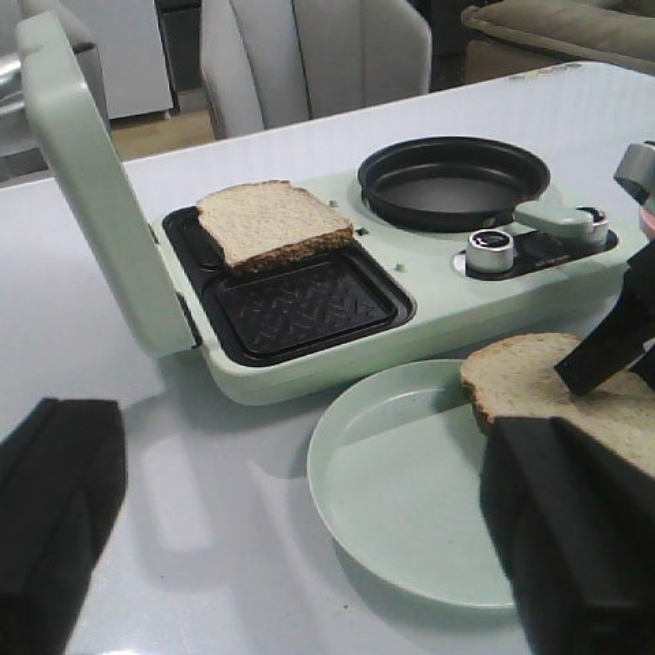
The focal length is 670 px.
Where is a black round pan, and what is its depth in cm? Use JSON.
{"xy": [437, 183], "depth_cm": 63.1}
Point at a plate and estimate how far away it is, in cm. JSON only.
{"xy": [399, 444], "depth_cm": 42.6}
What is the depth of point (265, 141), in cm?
90.3
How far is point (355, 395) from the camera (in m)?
0.44
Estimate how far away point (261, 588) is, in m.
0.35
